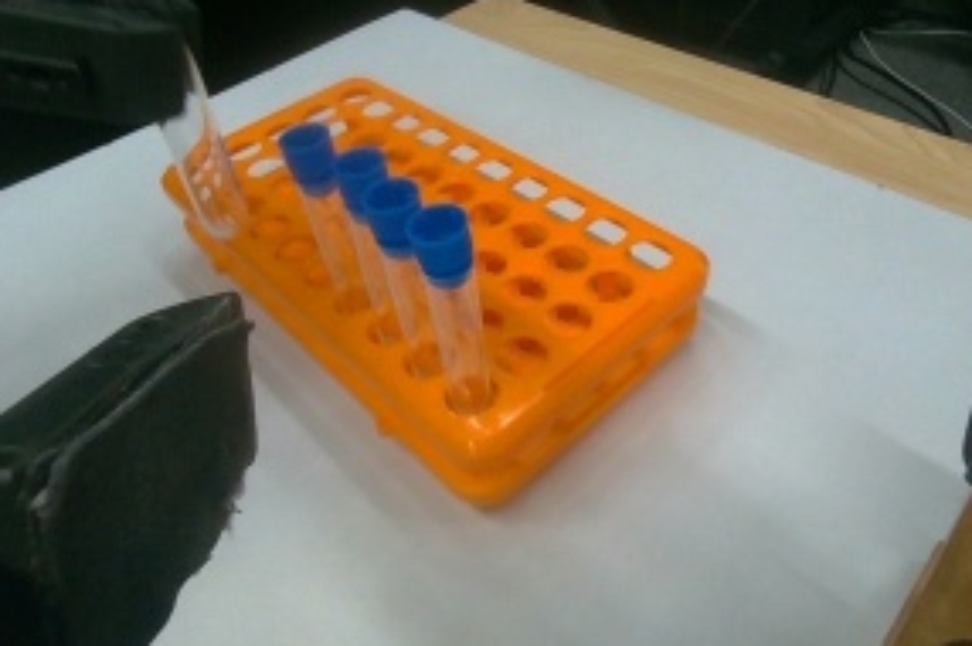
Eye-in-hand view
Q1. Determine the physical width of the orange rack.
A1. about 124 mm

Q2. I'm trying to figure out if the blue-capped test tube at <440, 239> or the orange rack is closer to the camera. Which?
A2. the blue-capped test tube

Q3. Measure the blue-capped test tube at <440, 239> to the orange rack at <589, 280>, straight line.
A3. about 92 mm

